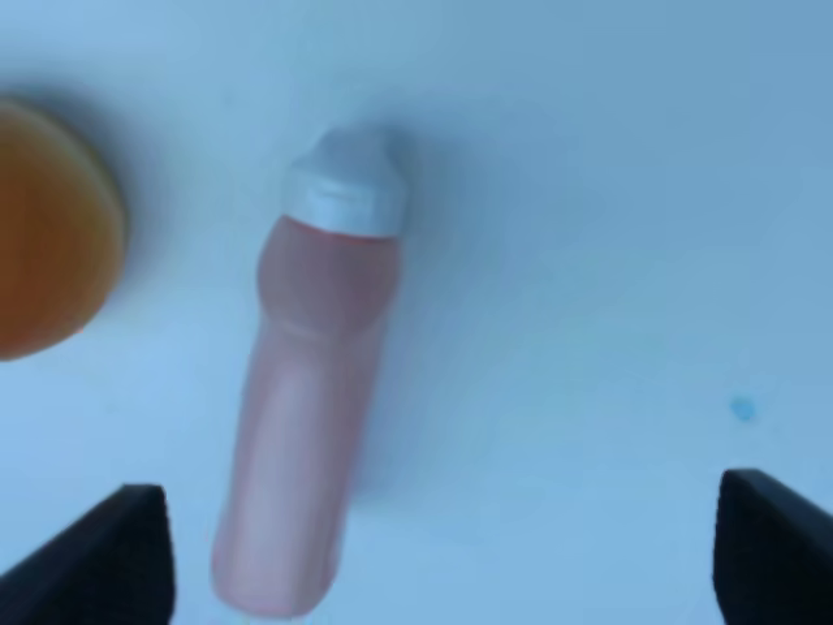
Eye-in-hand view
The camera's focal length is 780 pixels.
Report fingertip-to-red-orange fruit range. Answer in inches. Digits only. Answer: 4.1
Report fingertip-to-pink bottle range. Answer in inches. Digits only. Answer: 2.3
